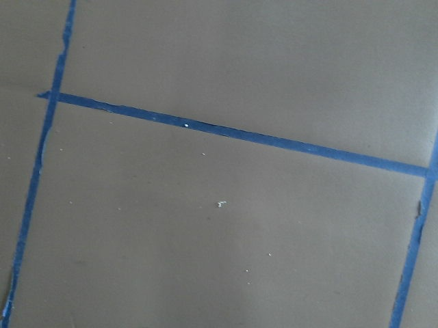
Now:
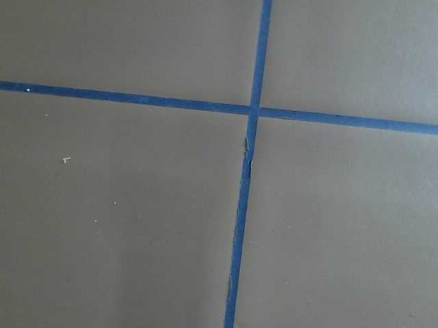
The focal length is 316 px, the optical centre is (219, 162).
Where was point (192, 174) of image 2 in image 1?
[357, 233]
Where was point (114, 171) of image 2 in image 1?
[272, 221]
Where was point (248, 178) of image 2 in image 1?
[417, 243]
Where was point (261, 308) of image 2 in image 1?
out of view
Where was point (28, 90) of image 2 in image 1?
[186, 126]
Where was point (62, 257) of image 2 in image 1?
[209, 305]
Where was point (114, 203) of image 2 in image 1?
[269, 254]
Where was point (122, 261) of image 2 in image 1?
[273, 315]
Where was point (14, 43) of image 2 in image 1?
[175, 73]
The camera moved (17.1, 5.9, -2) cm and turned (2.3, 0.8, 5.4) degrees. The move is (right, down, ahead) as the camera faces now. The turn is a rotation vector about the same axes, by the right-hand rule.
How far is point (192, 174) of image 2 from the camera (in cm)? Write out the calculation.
Same point in image 1: (357, 233)
Lens distortion: small
With the camera's turn undone = (357, 233) rotated by (-2.3, -0.8, -5.4) degrees = (360, 233)
Disparity in x = 360 - 192 = 168 px
Pixels from centre = 360 - 219 = 141 px
Depth = (focal length · move right - pixels from centre · move ahead) / disparity = (316 · 17.1 - 141 · (-2)) / 168 = (5403.6 - (-282)) / 168 = 5685.6 / 168 = 33.8 cm
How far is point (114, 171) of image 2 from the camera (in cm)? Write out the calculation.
Same point in image 1: (272, 221)
Lens distortion: small
With the camera's turn undone = (272, 221) rotated by (-2.3, -0.8, -5.4) degrees = (274, 229)
Disparity in x = 274 - 114 = 160 px
Pixels from centre = 274 - 219 = 55 px
Depth = (focal length · move right - pixels from centre · move ahead) / disparity = (316 · 17.1 - 55 · (-2)) / 160 = (5403.6 - (-110)) / 160 = 5513.6 / 160 = 34.5 cm
